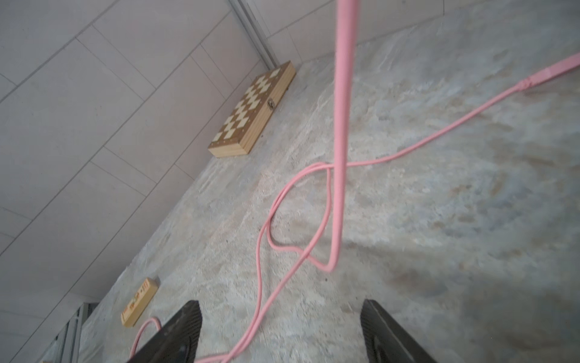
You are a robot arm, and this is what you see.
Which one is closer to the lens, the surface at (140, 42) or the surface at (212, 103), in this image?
surface at (140, 42)

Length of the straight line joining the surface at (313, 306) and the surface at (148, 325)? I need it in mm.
259

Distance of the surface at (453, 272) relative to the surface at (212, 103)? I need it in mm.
565

